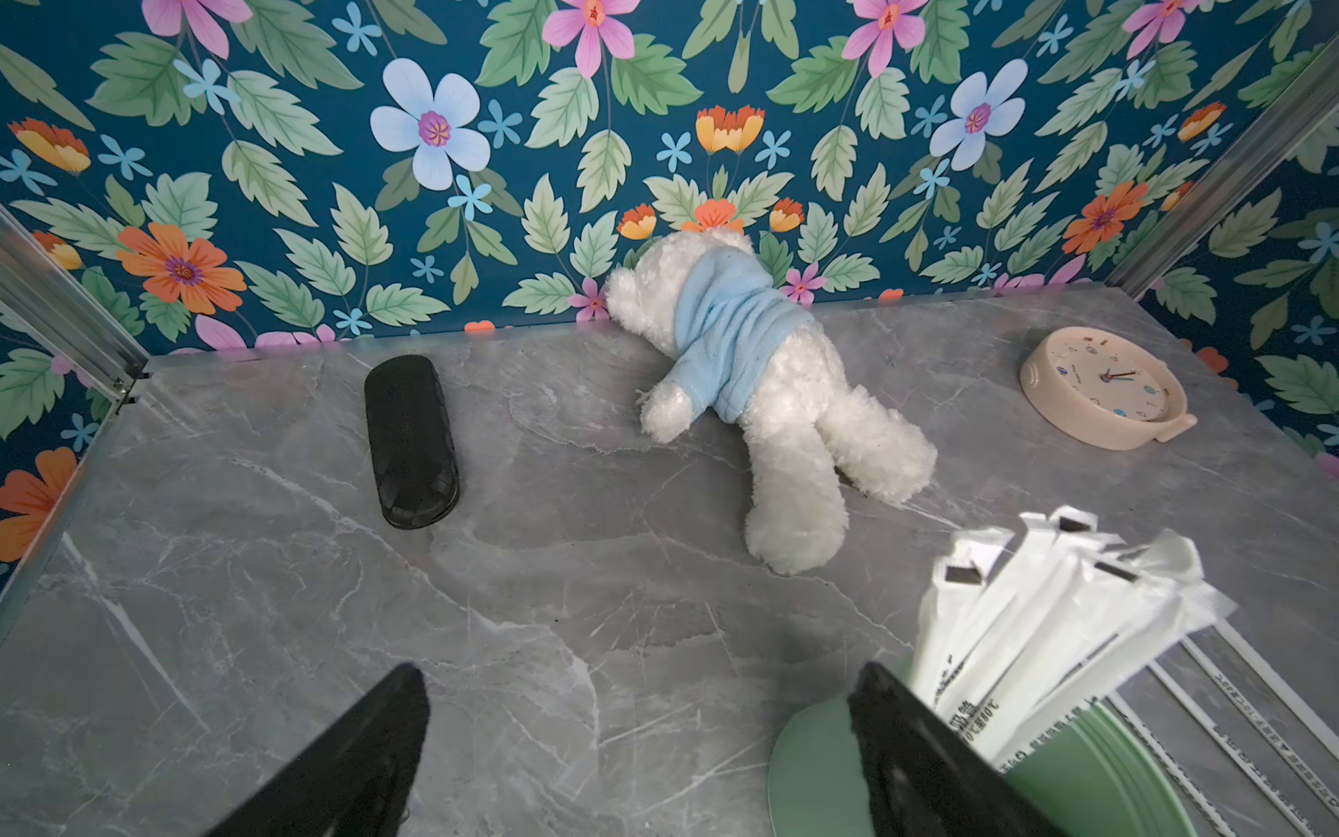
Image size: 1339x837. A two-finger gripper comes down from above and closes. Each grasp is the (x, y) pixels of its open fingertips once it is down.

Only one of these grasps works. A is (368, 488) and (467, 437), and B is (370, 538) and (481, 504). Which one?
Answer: A

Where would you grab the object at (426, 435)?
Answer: [[365, 459], [464, 430]]

